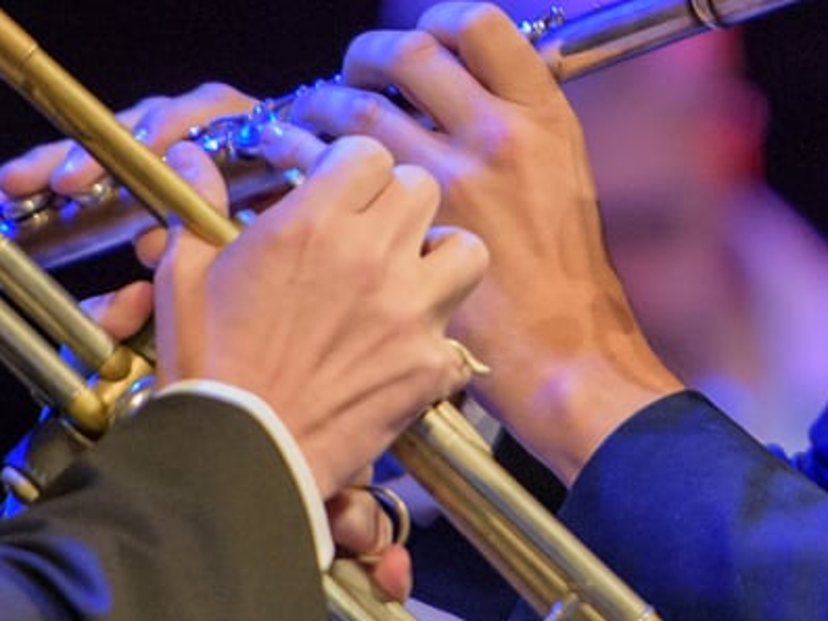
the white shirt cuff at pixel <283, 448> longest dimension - 7.8 centimetres.
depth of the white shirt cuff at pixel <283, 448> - 111.9 centimetres.
